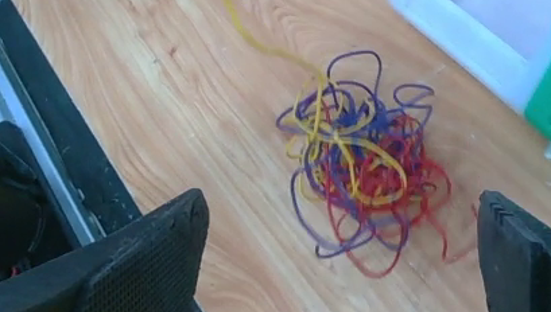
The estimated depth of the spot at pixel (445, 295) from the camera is 32.1 cm.
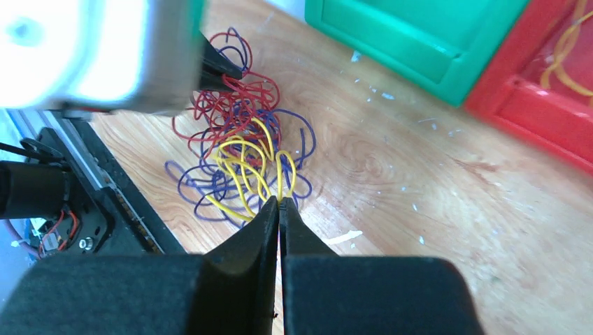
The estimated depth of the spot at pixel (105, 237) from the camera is 32.6 cm.
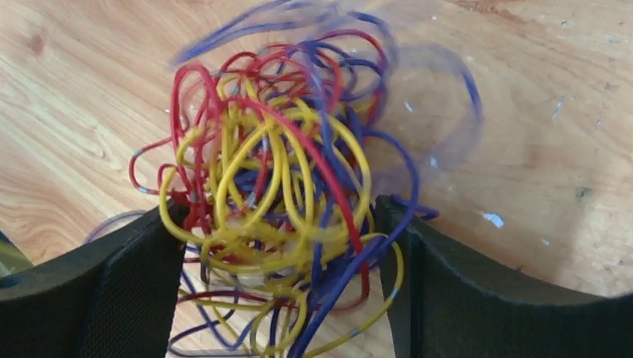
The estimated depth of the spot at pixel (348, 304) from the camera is 15.9 cm.
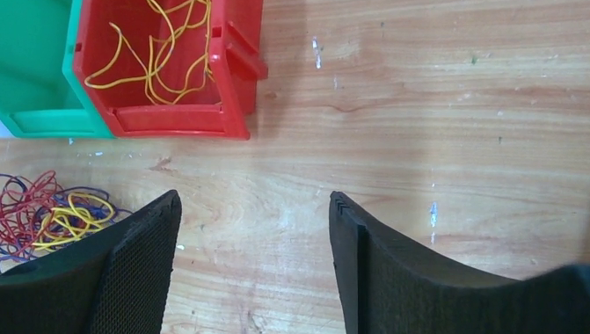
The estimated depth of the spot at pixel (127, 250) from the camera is 9.2 cm.
